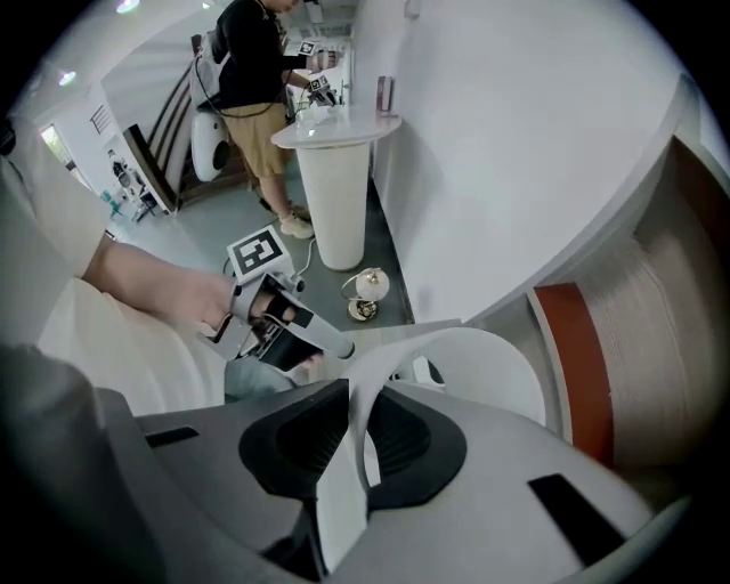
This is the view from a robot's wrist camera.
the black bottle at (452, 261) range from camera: No black bottle in view
the surface at (346, 351) depth value: 185 millimeters
the surface at (252, 280) ↔ the surface at (225, 311) distance: 62 millimeters
the floor at (392, 257) depth estimate: 1169 millimeters
